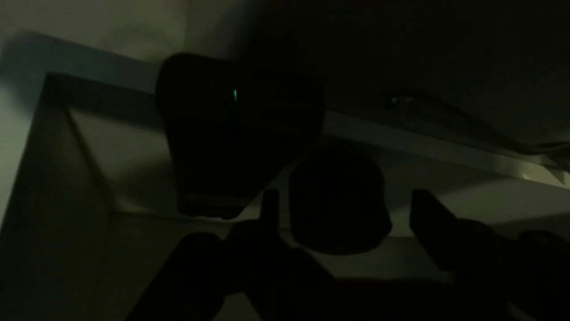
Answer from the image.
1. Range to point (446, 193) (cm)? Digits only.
26.5
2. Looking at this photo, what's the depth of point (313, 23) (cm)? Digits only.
9.8
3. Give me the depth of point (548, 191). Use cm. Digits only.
24.5
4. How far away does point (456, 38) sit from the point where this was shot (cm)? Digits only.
10.2
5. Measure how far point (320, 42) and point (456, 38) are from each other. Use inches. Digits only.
1.7
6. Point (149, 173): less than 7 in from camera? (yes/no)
No
